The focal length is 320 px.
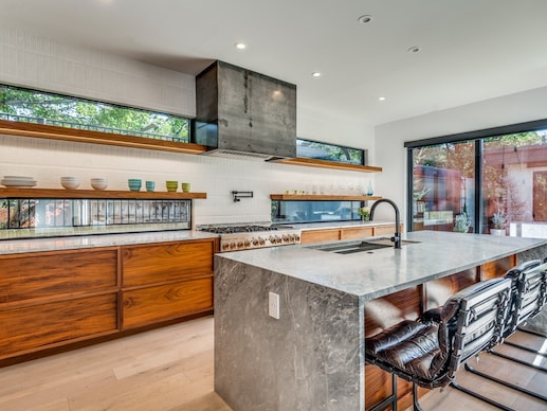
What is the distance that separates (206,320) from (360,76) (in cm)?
326

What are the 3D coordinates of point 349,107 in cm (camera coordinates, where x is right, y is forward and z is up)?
(121, 509, 155)

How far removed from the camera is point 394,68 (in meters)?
3.59

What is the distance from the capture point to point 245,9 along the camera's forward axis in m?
2.53

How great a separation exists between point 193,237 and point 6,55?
7.39 feet

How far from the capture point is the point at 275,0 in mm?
2427

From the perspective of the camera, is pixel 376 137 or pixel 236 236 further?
pixel 376 137

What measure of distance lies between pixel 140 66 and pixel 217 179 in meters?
1.51

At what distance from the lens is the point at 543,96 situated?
13.7 feet

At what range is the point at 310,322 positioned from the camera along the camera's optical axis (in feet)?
4.39

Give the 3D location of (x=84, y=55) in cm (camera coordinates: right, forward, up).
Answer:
(-186, 321, 147)

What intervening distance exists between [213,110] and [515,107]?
4.13 metres

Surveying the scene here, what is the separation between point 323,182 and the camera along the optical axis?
18.1 feet

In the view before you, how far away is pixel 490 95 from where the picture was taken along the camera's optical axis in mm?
4553

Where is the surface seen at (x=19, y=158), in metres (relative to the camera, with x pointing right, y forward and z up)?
(-2.26, 2.89, 0.42)

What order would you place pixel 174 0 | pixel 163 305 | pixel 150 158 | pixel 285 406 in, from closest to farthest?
pixel 285 406
pixel 174 0
pixel 163 305
pixel 150 158

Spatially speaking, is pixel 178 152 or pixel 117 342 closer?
pixel 117 342

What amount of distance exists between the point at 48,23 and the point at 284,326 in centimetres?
313

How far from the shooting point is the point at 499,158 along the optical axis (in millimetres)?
4719

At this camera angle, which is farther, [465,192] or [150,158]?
[465,192]

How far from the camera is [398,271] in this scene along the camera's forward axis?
1.53 metres

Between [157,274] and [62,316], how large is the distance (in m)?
0.75

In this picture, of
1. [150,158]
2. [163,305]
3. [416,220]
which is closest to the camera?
[163,305]
